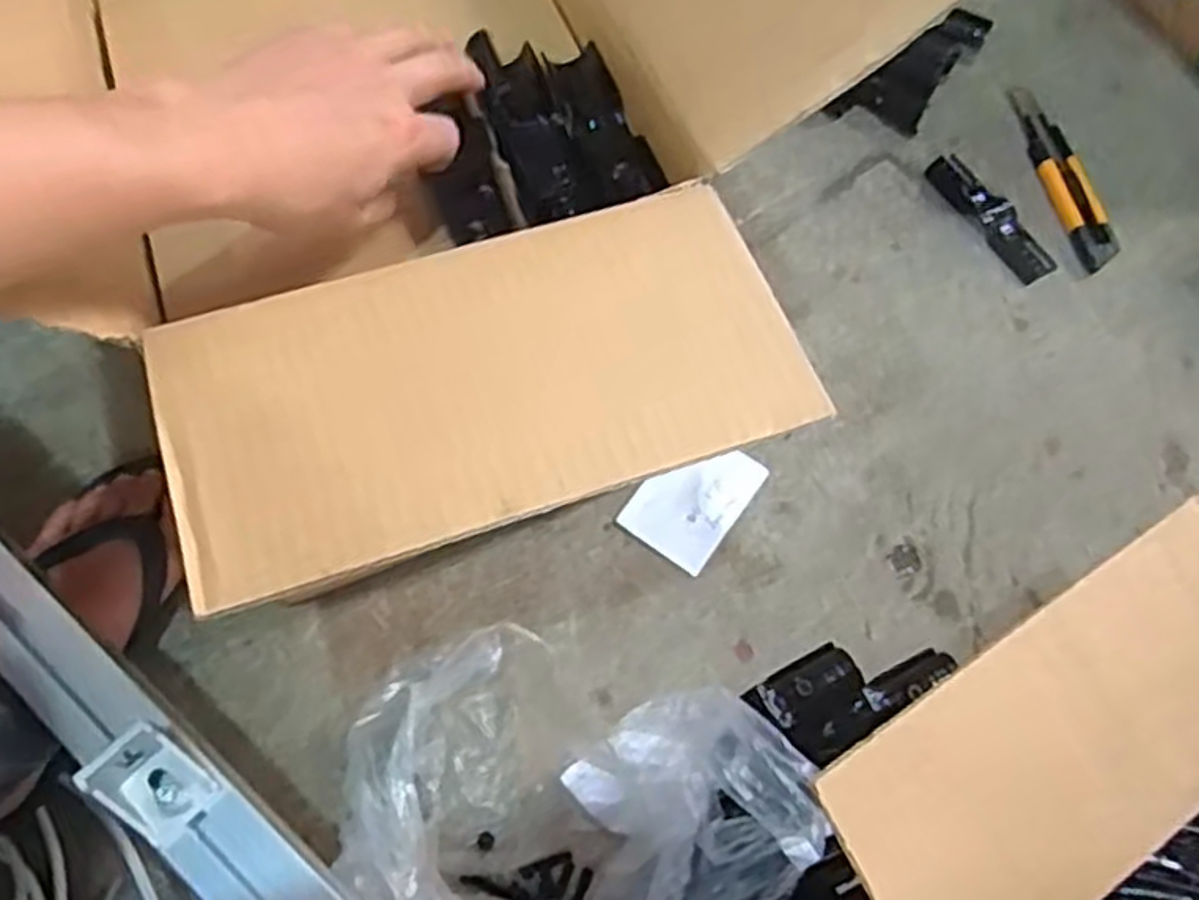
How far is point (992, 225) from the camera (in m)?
0.78
